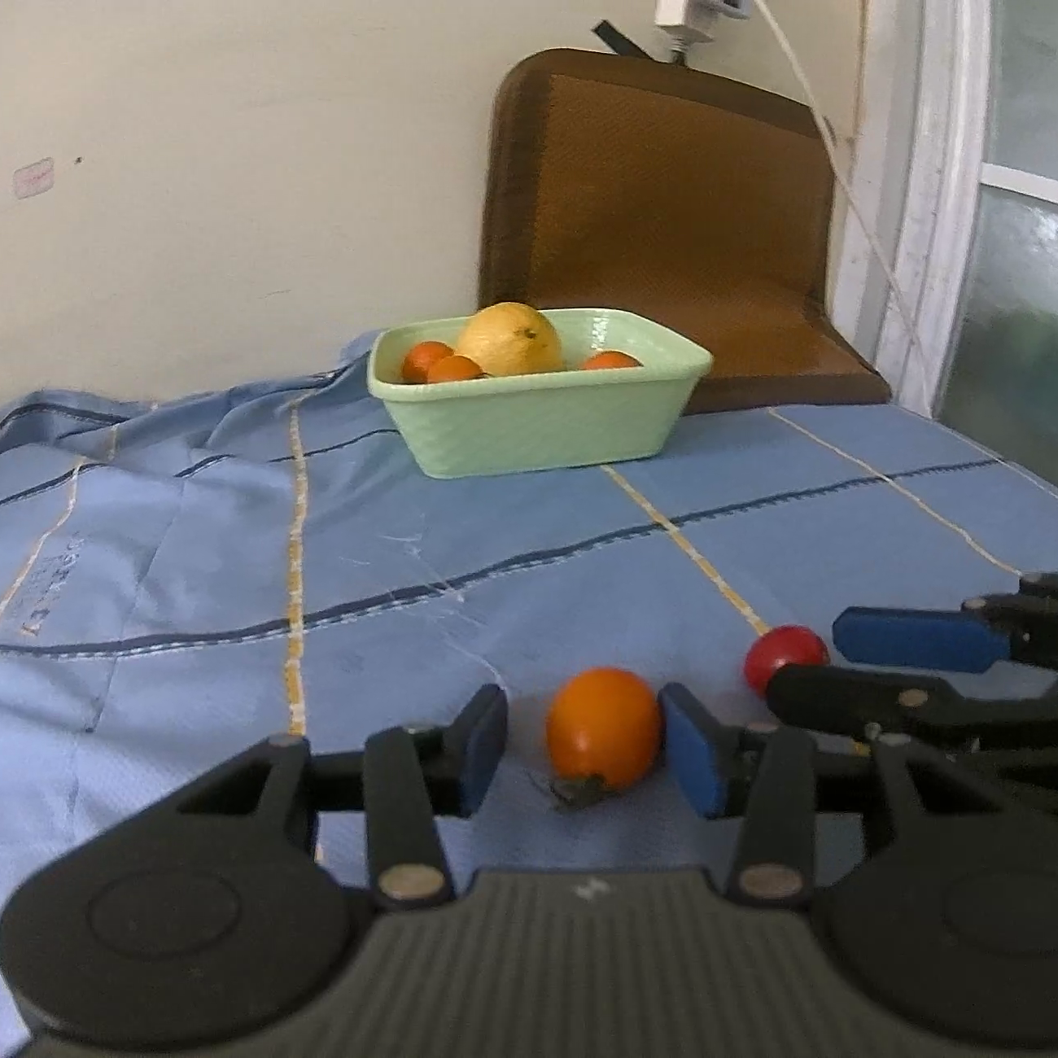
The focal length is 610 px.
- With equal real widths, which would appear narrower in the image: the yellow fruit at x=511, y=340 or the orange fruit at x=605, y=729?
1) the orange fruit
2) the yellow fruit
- 2)
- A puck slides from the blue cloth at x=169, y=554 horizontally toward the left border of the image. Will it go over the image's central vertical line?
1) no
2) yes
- 1)
